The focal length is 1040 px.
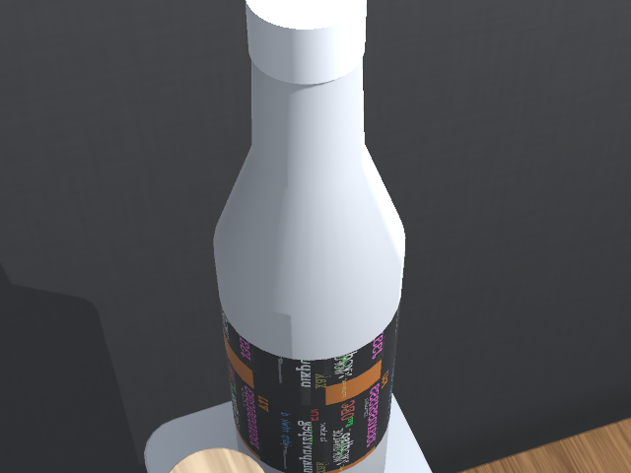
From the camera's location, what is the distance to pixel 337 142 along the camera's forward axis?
0.277 meters

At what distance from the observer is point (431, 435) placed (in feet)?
2.188

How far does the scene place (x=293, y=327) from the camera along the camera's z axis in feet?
1.023

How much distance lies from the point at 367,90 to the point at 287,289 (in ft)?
0.480

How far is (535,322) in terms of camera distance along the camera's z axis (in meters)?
0.607

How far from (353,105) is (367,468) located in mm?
172

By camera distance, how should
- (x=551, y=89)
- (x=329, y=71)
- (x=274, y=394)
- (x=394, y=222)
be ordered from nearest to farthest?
(x=329, y=71) < (x=394, y=222) < (x=274, y=394) < (x=551, y=89)

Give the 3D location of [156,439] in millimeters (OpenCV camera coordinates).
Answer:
(-67, 85, 437)

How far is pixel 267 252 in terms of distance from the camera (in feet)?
0.983

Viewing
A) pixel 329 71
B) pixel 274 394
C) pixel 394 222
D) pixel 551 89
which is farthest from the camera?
pixel 551 89

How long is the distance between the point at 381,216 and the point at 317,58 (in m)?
0.067

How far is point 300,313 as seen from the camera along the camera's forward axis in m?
0.307

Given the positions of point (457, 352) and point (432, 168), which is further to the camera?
point (457, 352)

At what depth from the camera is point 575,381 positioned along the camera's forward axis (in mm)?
679

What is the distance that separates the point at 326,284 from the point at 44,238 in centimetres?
16.9

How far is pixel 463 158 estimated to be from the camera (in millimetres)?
477

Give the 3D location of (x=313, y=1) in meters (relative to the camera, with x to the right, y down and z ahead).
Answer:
(-0.001, -0.057, 0.253)

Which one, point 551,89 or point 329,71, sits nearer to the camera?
point 329,71

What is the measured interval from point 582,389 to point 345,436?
36.8 centimetres

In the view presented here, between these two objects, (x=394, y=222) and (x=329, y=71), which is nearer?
(x=329, y=71)

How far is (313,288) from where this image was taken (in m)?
0.302

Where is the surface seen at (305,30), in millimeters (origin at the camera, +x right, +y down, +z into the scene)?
(-2, -49, 247)

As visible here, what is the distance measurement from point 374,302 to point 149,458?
162mm
